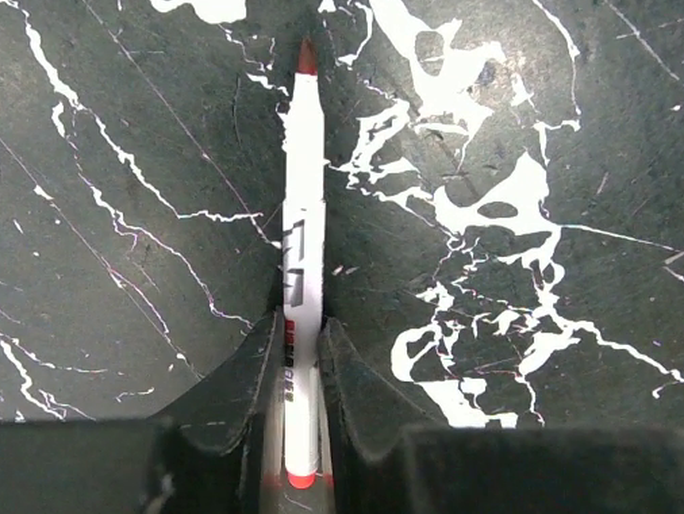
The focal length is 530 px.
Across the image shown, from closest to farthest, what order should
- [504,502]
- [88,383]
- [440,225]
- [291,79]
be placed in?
[504,502], [291,79], [440,225], [88,383]

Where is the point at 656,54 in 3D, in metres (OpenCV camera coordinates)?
(0.067, -0.043, 0.117)

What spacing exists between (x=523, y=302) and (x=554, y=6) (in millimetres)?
75

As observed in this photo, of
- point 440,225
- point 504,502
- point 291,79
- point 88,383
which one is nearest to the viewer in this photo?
point 504,502

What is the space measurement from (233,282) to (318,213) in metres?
0.033

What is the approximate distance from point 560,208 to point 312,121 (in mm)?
66

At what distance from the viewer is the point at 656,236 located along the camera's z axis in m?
0.140

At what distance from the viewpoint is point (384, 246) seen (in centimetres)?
13.8

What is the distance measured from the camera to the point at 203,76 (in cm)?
11.3

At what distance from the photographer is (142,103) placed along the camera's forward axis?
11.5 centimetres

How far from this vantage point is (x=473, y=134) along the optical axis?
0.123 meters

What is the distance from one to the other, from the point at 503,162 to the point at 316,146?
45 millimetres

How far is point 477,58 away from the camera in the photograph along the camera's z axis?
11.5cm

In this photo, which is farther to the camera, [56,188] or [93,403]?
[93,403]

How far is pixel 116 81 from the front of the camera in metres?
0.112

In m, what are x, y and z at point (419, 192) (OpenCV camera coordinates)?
(0.019, -0.016, 0.130)

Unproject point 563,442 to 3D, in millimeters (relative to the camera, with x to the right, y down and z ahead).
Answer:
(14, 12, 34)

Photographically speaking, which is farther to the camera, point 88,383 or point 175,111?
point 88,383

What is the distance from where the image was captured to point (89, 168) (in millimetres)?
122

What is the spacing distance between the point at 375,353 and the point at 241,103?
8.0 cm

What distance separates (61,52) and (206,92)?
0.103 ft

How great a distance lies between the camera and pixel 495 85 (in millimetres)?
118

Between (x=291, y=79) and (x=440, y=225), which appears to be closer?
(x=291, y=79)
